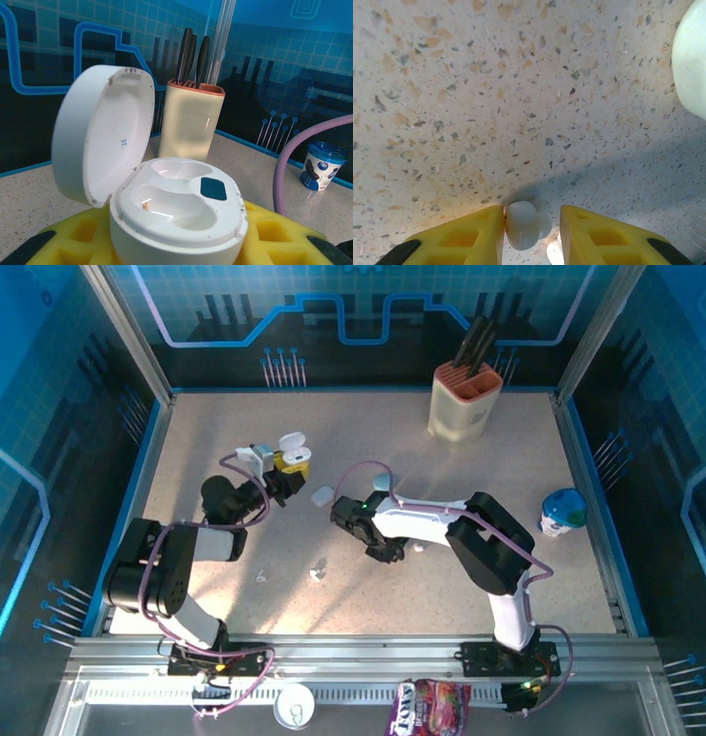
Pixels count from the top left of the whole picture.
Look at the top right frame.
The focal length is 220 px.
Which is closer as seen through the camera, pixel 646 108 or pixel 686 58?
pixel 686 58

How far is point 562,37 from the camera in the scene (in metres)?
0.066

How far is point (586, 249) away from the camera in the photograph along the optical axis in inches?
2.26

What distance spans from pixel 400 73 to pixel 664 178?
0.159 metres

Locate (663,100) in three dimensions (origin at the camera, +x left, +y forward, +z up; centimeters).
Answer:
(-6.2, 10.1, 1.5)

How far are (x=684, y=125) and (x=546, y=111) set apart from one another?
0.296 feet

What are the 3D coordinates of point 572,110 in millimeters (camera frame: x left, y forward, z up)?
(-16, 81, 8)

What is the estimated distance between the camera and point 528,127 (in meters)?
0.078

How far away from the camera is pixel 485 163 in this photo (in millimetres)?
78

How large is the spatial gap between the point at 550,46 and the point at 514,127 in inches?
1.12

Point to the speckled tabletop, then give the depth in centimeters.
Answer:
(517,82), 6.7 centimeters

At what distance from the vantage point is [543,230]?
100 mm

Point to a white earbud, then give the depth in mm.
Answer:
[521, 222], 84 mm

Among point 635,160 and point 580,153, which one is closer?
point 580,153

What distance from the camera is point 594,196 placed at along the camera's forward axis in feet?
0.389

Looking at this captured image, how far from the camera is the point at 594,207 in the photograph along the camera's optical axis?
12.6 cm

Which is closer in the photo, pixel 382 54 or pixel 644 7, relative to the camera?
pixel 382 54

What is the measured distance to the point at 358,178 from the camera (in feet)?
0.203

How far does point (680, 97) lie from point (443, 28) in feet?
0.322
